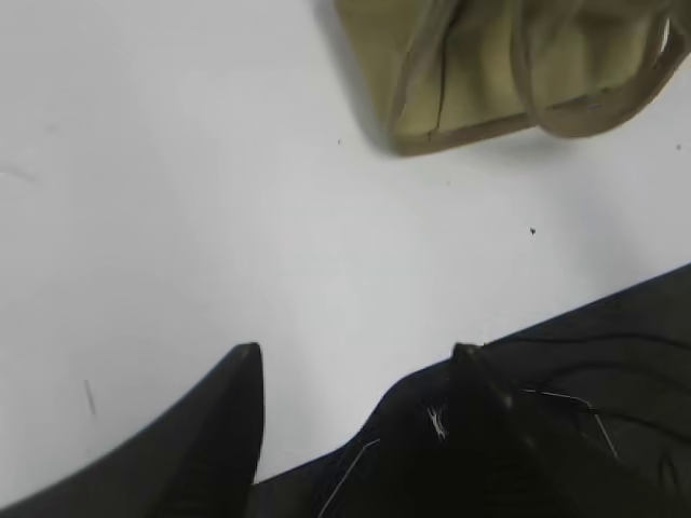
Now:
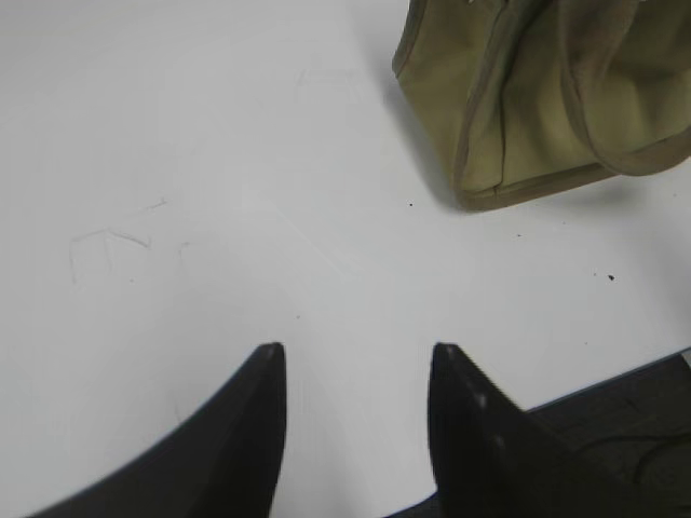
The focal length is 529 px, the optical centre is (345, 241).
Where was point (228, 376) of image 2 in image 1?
[140, 332]
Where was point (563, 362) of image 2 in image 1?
[478, 316]
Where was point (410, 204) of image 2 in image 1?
[340, 143]
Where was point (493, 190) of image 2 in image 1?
[428, 136]
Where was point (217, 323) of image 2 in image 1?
[126, 274]
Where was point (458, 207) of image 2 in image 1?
[390, 151]
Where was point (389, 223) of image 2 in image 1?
[316, 165]
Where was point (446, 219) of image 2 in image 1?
[376, 163]
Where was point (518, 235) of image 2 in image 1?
[448, 184]
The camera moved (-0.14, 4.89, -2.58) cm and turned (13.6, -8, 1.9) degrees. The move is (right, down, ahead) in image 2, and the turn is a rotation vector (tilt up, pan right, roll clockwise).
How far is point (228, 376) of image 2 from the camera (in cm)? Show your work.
Match in image 1: (140, 332)
Lens distortion: small
With the camera's turn undone = (140, 332) rotated by (-13.6, 8, -1.9) degrees = (215, 468)
Parallax in y = 468 − 376 = 92 px
Pixels from centre = 468 − 241 = 227 px
Depth = (focal length × move down − pixels from centre × move ahead) ÷ parallax = (529 × 4.89 − 227 × (-2.58)) ÷ 92 = (2586.81 − (-585.66)) ÷ 92 = 3172.47 ÷ 92 = 34.5 cm
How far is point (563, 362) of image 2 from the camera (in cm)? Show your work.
Match in image 1: (478, 316)
Lens distortion: small
With the camera's turn undone = (478, 316) rotated by (-13.6, 8, -1.9) degrees = (577, 452)
Parallax in y = 452 − 362 = 90 px
Pixels from centre = 452 − 241 = 211 px
Depth = (focal length × move down − pixels from centre × move ahead) ÷ parallax = (529 × 4.89 − 211 × (-2.58)) ÷ 90 = (2586.81 − (-544.38)) ÷ 90 = 3131.19 ÷ 90 = 34.8 cm
